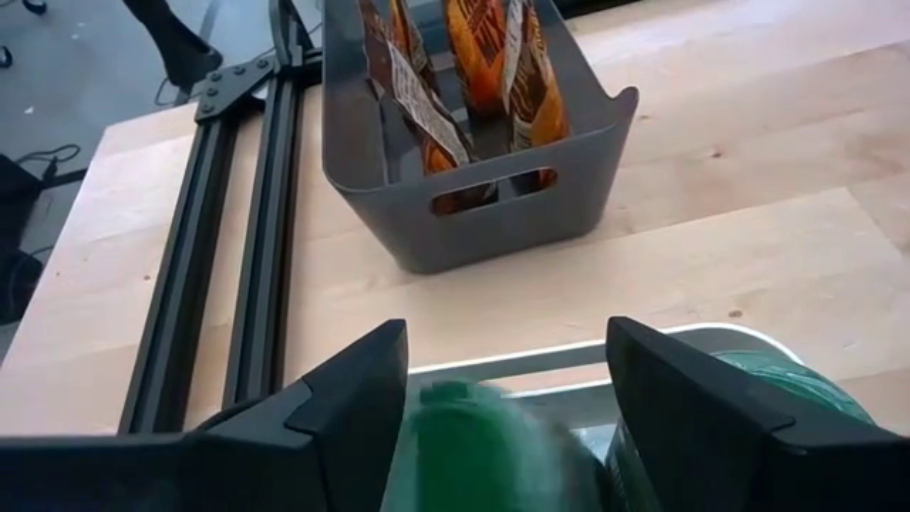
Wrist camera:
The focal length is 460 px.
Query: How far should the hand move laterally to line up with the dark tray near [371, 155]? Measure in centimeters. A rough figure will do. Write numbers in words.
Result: seven centimetres to the left
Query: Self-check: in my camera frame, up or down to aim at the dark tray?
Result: up
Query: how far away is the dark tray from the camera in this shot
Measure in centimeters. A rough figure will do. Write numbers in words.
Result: thirty centimetres
